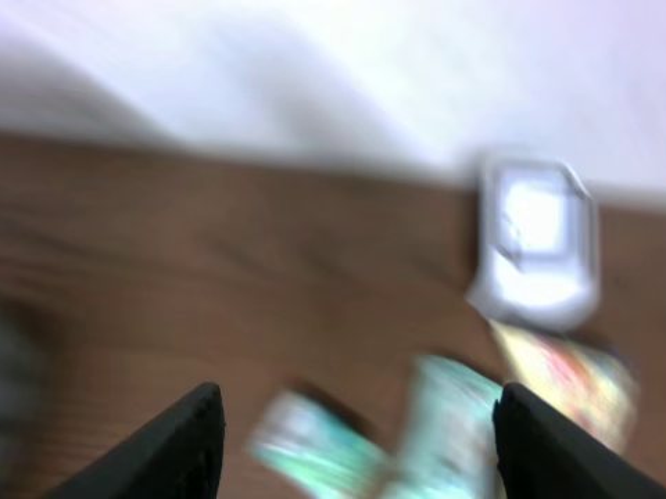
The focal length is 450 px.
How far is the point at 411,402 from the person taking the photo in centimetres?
36.2

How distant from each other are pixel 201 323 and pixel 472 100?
288 mm

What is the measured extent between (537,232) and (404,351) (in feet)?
0.484

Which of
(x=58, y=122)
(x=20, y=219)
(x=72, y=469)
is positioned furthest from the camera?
(x=58, y=122)

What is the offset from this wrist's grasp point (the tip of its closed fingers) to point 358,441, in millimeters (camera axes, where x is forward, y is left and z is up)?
(252, -16, -115)

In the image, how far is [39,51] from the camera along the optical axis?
1.148 ft

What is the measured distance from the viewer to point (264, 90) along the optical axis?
36.5cm

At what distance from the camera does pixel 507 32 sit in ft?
0.999

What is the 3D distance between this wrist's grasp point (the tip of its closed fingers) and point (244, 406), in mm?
280

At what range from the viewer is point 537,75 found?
338 millimetres

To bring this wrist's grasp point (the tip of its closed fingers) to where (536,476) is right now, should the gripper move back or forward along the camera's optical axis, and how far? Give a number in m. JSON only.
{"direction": "back", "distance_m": 0.021}

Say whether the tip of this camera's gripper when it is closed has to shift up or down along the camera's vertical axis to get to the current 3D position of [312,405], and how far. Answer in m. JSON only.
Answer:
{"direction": "down", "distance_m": 0.089}

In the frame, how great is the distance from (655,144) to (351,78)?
297mm

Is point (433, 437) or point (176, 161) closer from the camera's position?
point (433, 437)

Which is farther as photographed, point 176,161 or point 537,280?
point 176,161

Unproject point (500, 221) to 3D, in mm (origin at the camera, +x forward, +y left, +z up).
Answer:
(355, -134, 23)

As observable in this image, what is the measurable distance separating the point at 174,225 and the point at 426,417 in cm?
27.1

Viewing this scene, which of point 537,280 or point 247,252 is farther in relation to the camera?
point 247,252

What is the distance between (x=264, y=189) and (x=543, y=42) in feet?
0.852

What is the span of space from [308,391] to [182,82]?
0.267 m

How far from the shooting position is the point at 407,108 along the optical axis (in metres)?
0.379

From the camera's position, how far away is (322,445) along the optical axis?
33.5 cm

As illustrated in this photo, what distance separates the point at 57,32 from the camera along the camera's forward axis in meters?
0.333

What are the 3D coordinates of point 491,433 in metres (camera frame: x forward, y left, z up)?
(0.349, -0.126, -0.146)

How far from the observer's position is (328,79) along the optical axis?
0.351 meters

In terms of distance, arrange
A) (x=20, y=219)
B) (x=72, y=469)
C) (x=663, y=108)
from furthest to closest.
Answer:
(x=20, y=219), (x=663, y=108), (x=72, y=469)

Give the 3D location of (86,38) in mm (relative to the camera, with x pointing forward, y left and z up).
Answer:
(336, 180, 155)
